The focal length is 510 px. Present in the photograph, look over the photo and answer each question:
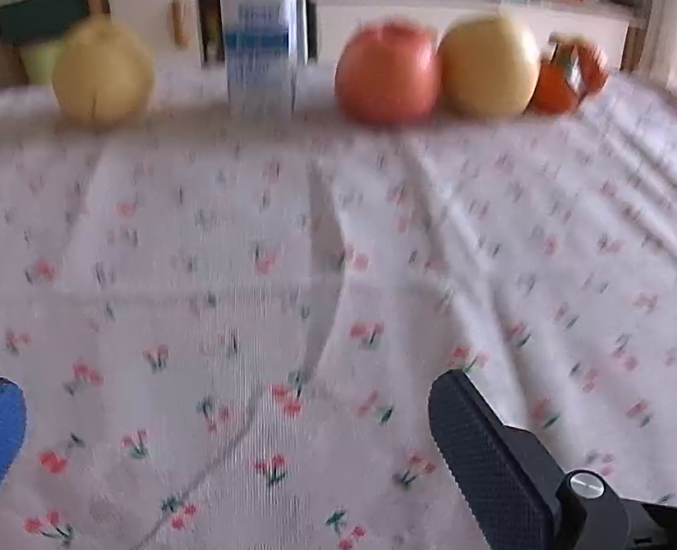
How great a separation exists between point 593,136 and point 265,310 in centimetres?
29.7

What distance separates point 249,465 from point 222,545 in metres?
0.030

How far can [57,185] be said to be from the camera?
27.4 centimetres

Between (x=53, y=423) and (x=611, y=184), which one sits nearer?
(x=53, y=423)

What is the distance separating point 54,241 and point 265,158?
13.5 centimetres

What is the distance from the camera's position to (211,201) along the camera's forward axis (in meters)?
0.266

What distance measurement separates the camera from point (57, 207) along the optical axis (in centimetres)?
25.7

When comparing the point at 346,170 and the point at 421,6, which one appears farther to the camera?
the point at 421,6

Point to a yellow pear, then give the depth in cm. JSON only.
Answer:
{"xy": [103, 83], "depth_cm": 29.7}

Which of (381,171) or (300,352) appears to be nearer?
(300,352)

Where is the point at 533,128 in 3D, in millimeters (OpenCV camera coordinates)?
(152, -105, 350)

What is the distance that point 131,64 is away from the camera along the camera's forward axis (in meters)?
0.304

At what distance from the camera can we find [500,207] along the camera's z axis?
275 millimetres

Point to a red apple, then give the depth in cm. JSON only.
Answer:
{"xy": [388, 85], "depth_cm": 30.7}

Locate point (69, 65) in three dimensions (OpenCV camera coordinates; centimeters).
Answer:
(-18.3, -14.8, 29.3)

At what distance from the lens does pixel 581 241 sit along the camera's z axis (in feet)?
0.841

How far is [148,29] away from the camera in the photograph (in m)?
1.153

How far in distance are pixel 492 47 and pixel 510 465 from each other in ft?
1.029

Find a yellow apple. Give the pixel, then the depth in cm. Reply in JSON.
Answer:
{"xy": [490, 66], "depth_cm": 32.4}

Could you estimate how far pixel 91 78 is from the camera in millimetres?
294

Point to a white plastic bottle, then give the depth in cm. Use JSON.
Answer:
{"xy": [260, 20], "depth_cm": 28.9}
